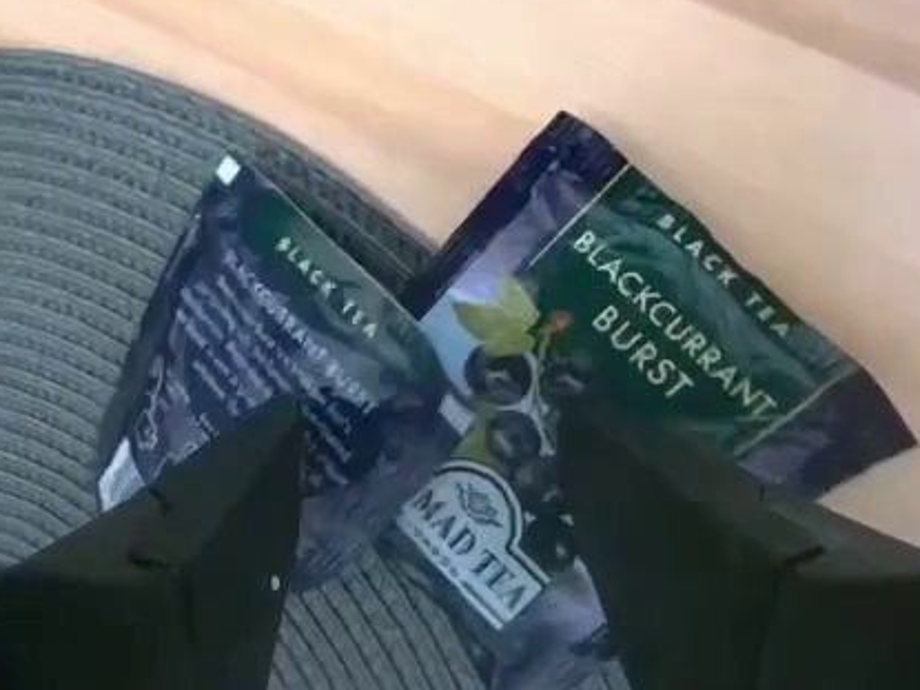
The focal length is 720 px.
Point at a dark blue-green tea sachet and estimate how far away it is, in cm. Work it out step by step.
Pixel: (588, 298)
Edges: (383, 550), (748, 271)
Apparent size = √((748 - 383)² + (550 - 271)²) = 459 px
Real size ≈ 6.9 cm
Depth = focal length · real size / apparent size = 720 · 6.9 / 459 = 10.8 cm
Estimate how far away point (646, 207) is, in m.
0.098
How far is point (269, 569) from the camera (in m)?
0.082
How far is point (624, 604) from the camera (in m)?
0.087
